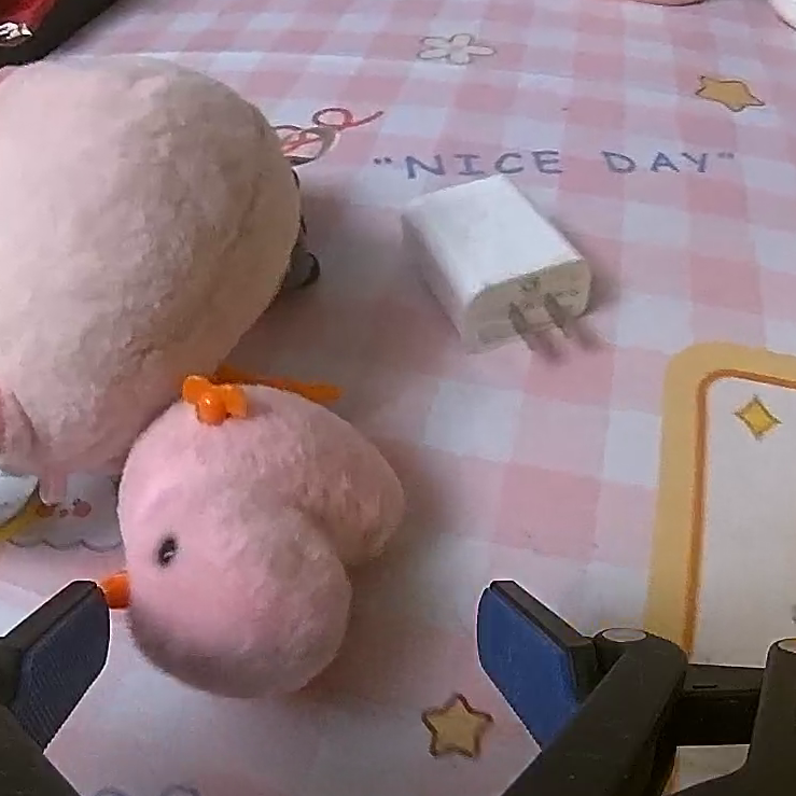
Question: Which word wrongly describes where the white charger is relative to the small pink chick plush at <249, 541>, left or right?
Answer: left

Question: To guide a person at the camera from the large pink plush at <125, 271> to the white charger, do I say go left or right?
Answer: right

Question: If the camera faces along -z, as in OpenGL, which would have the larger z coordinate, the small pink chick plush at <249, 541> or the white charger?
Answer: the small pink chick plush

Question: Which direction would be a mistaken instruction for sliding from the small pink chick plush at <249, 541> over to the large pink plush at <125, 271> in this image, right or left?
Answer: right

